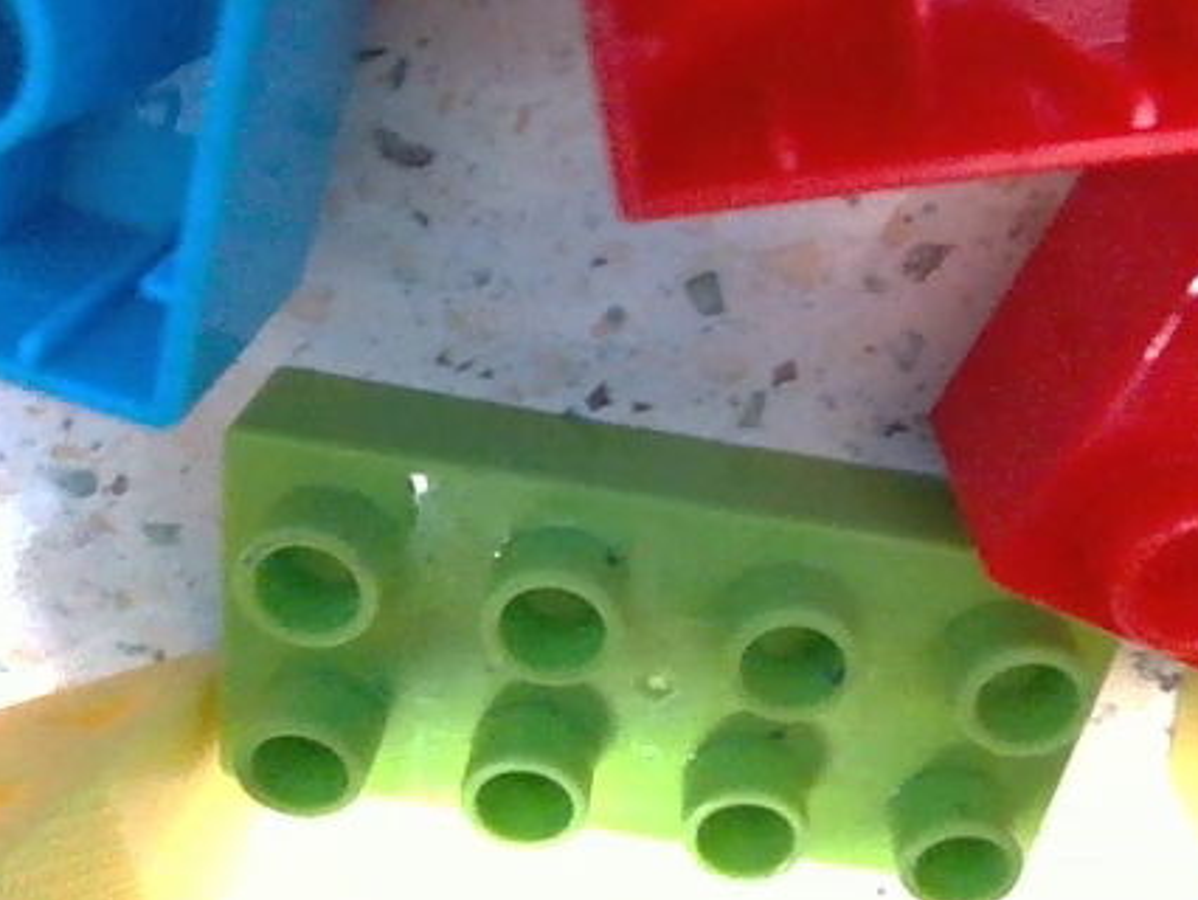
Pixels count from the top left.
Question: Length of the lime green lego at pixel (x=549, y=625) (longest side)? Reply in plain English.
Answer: The estimated length of the lime green lego at pixel (x=549, y=625) is 5.6 centimeters.

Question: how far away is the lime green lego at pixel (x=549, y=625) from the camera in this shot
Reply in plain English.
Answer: The range from the camera to the lime green lego at pixel (x=549, y=625) is 7.5 centimeters.

